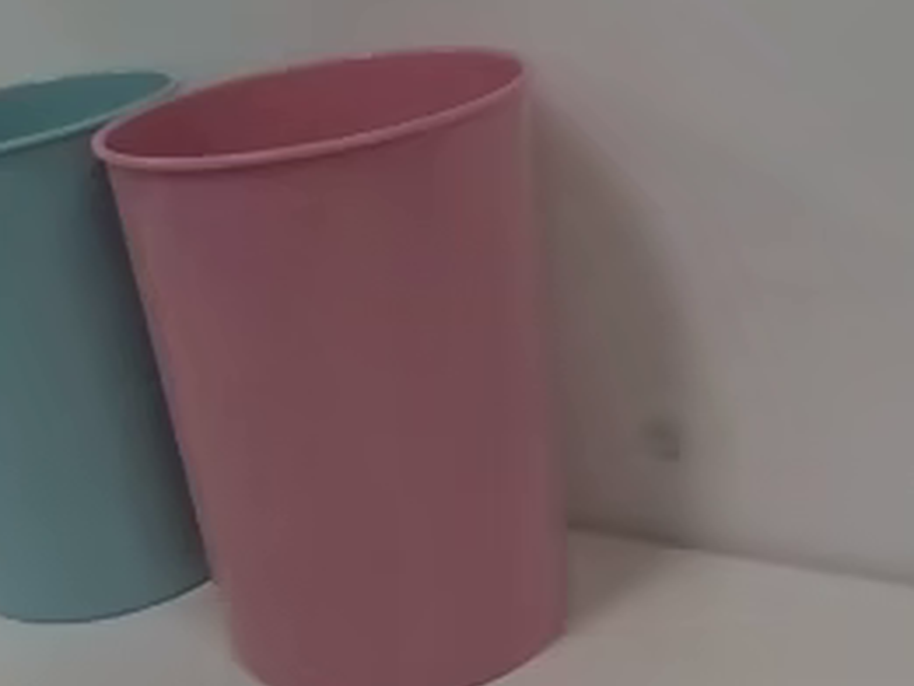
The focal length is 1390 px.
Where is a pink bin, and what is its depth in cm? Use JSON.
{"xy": [348, 323], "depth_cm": 47.0}
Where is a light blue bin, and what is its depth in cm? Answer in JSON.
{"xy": [5, 292], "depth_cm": 56.6}
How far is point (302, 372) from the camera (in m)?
0.481
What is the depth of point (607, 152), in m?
0.550
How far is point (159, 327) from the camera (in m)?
0.514
